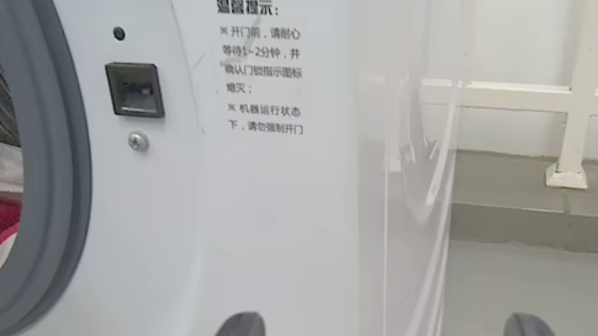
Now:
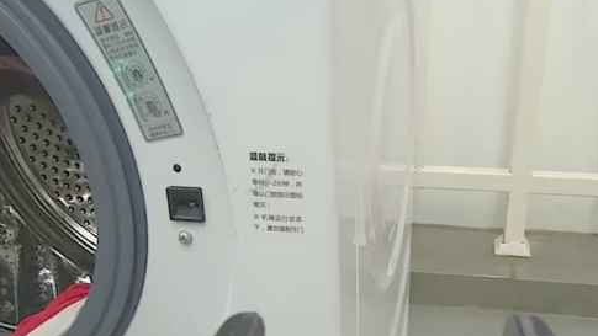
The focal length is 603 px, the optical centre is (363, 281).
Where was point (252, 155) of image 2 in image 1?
[220, 5]
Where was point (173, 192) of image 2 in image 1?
[116, 72]
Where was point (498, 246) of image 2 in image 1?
[551, 176]
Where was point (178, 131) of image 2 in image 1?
out of view
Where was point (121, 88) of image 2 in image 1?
out of view
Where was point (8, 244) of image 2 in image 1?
out of view
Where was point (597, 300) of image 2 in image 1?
out of view
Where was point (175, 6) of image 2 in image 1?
out of view
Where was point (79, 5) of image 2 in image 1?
out of view
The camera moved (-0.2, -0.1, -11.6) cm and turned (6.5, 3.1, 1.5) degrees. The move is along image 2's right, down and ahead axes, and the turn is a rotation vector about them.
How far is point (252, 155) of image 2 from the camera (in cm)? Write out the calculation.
Same point in image 1: (220, 5)
Lens distortion: small
With the camera's turn undone = (220, 5) rotated by (-6.5, -3.1, -1.5) degrees = (186, 85)
Shift in y = 85 - 155 = -70 px
Pixels from centre = 85 - 281 = -196 px
Depth = (focal length * move down - pixels from centre * move ahead) / shift = (603 * (-0.1) - (-196) * (-11.6)) / (-70) = (-60.3 - 2273.6) / (-70) = -2333.9 / (-70) = 33.3 cm
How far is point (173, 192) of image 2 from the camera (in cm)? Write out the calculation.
Same point in image 1: (116, 72)
Lens distortion: small
With the camera's turn undone = (116, 72) rotated by (-6.5, -3.1, -1.5) degrees = (81, 149)
Shift in x = 81 - 173 = -92 px
Pixels from centre = 81 - 363 = -282 px
Depth = (focal length * move right - pixels from centre * move ahead) / shift = (603 * (-0.2) - (-282) * (-11.6)) / (-92) = (-120.6 - 3271.2) / (-92) = -3391.8 / (-92) = 36.9 cm
